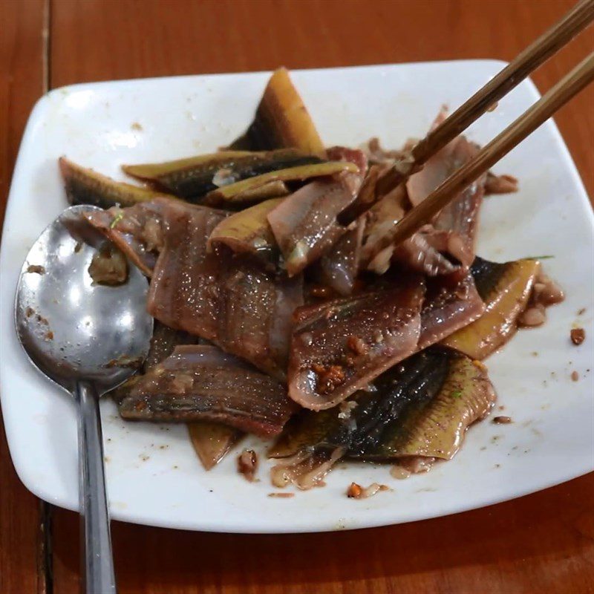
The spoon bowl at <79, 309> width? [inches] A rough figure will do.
2
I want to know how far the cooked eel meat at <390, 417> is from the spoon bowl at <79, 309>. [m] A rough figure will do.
0.11
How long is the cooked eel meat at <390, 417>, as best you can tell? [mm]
76
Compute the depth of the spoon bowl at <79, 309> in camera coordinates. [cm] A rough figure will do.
32
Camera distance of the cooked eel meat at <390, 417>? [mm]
305
